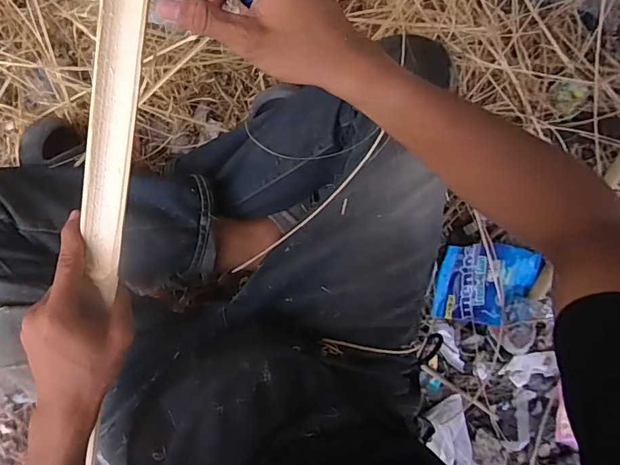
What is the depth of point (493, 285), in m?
0.76
